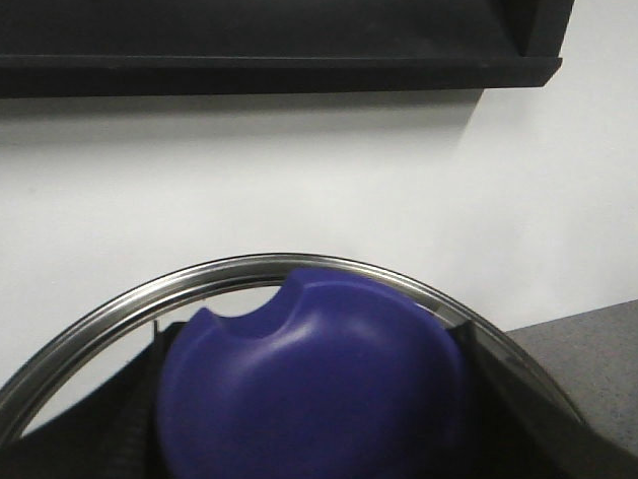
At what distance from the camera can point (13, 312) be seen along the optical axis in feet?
1.220

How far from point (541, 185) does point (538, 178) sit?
1.1 cm

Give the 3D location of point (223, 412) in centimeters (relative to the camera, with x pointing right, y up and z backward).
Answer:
(-1.6, -3.0, -8.8)

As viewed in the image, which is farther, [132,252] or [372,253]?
[372,253]

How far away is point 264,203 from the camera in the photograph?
41.5 cm

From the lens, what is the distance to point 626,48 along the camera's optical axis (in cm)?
49.7

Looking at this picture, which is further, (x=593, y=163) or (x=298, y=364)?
(x=593, y=163)

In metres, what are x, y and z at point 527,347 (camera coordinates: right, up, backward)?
(0.241, -0.124, -0.587)

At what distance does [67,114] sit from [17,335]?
17.3cm

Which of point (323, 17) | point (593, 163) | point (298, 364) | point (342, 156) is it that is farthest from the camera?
point (593, 163)

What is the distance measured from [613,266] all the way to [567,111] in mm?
253

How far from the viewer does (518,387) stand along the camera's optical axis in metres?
0.079

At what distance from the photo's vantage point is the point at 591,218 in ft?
1.942

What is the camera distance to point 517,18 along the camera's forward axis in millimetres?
365

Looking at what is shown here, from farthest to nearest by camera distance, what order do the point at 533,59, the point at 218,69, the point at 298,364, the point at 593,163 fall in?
the point at 593,163, the point at 533,59, the point at 218,69, the point at 298,364

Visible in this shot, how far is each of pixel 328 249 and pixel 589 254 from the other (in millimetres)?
360

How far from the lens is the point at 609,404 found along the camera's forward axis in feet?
1.677

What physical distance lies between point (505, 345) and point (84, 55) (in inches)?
9.63

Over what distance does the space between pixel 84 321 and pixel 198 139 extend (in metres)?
0.227

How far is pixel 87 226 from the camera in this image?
366mm

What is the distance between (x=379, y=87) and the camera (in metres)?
0.340

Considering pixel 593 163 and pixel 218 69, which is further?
pixel 593 163

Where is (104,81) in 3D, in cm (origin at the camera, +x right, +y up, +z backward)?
(-11.5, 8.5, -26.8)
